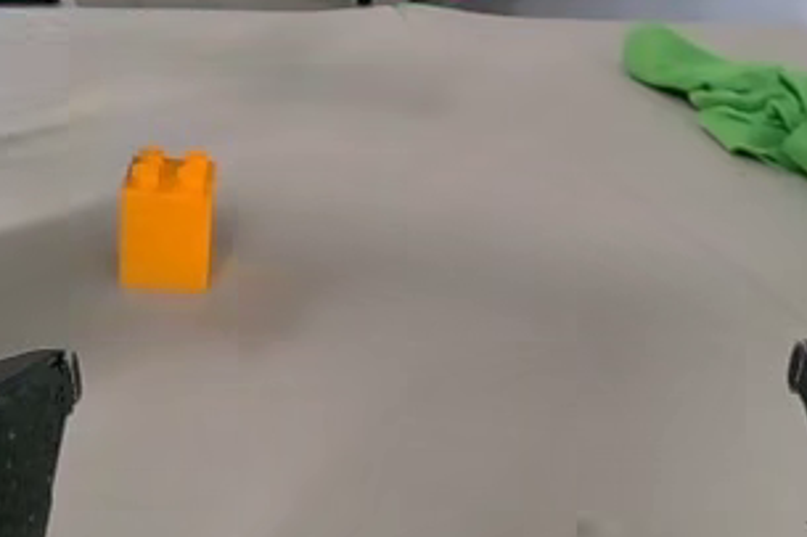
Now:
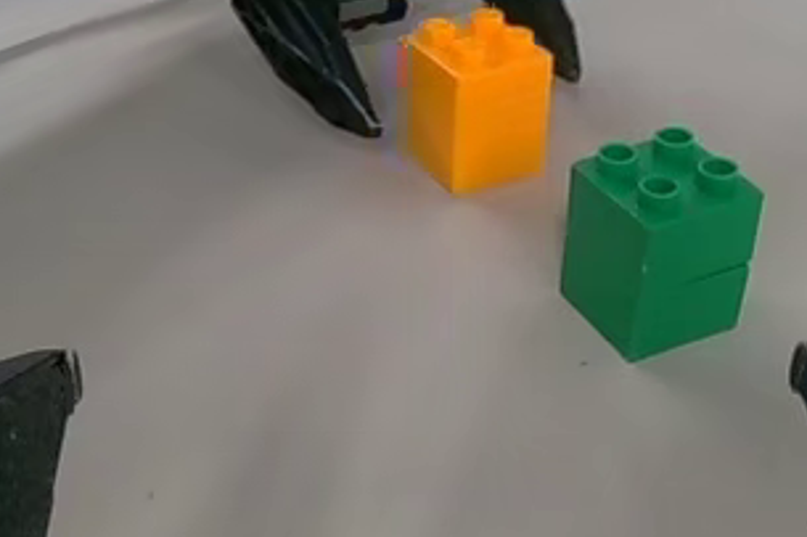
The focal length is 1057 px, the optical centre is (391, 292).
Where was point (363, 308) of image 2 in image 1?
out of view
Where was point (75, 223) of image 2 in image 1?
out of view
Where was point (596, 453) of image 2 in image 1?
out of view
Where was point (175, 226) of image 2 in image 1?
out of view
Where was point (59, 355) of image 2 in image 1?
on the gripper
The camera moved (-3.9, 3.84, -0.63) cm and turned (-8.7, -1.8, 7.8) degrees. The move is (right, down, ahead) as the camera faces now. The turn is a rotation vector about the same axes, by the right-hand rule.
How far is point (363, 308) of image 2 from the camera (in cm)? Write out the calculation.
Match in image 1: out of view, so can't triangulate
Depth by eye ≈ 26.1 cm
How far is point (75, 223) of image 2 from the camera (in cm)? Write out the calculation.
Match in image 1: out of view, so can't triangulate
Depth by eye ≈ 29.3 cm
